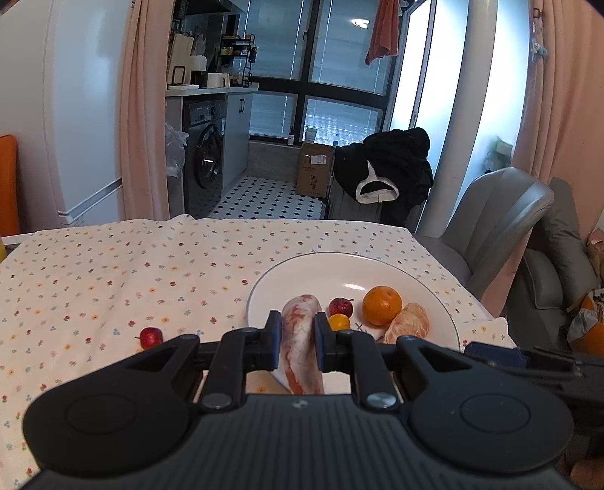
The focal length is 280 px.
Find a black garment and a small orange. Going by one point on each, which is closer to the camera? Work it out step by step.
Black garment: pixel (397, 153), depth: about 105.7 cm
Small orange: pixel (382, 303), depth: about 27.0 cm
Compare the depths: 27.0 < 105.7
Closer: small orange
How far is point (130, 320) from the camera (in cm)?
24.4
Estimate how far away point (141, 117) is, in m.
0.882
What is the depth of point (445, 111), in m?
1.129
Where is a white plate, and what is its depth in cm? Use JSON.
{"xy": [328, 276], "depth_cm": 30.6}
